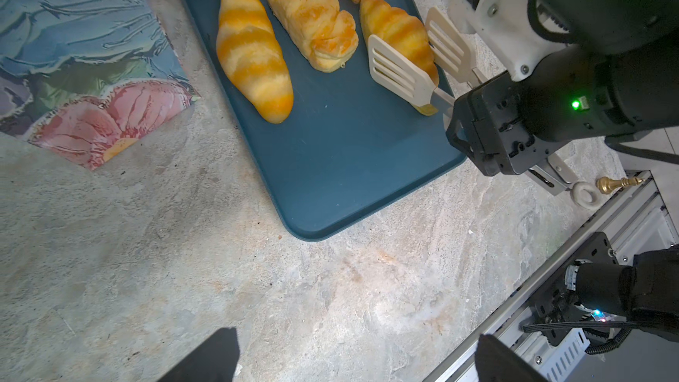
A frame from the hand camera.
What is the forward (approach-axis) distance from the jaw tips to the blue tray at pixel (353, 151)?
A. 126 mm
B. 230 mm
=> B
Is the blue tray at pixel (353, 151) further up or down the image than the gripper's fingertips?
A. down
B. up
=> B
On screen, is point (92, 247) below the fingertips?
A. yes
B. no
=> B
